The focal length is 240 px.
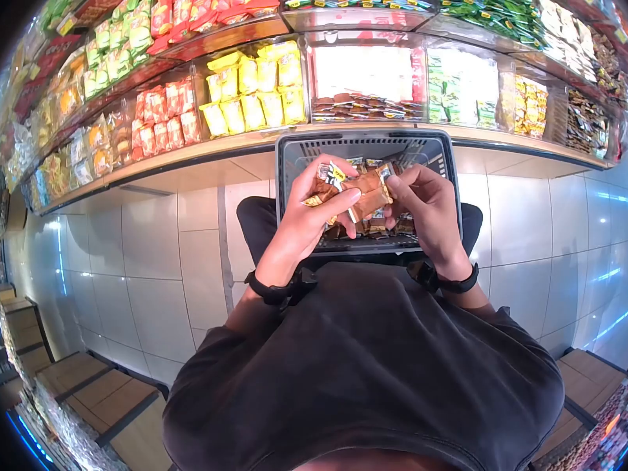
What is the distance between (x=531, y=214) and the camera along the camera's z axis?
41.19 inches

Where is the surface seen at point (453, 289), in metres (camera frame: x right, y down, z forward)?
(0.209, 0.082, 0.314)

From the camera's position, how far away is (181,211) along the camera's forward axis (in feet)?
4.035

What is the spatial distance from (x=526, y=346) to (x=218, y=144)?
2.603 ft

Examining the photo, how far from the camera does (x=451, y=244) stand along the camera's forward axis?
26.7 cm

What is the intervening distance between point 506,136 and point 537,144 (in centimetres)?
17.2

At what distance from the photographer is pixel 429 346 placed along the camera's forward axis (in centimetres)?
20.7

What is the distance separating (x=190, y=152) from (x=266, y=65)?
350 millimetres

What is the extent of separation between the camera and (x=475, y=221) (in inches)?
23.50

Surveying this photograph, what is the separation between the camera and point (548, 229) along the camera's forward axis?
102.6 centimetres

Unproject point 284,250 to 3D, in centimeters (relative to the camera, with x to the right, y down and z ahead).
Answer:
(-3.7, 1.9, 30.7)

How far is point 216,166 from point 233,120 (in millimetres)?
710

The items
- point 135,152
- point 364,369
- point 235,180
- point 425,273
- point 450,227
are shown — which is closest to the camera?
point 364,369

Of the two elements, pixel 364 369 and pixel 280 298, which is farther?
pixel 280 298

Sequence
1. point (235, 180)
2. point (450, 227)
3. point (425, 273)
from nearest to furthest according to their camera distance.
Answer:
point (450, 227), point (425, 273), point (235, 180)

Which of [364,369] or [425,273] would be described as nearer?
[364,369]

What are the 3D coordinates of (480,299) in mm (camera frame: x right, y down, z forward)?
(263, 103, 309)

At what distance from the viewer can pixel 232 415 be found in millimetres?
160

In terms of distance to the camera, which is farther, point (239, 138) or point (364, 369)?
point (239, 138)

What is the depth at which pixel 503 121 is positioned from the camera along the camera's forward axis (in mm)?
524

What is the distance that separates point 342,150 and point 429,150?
0.274m

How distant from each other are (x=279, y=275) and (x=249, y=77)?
1.637ft

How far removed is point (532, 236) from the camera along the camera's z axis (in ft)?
3.433
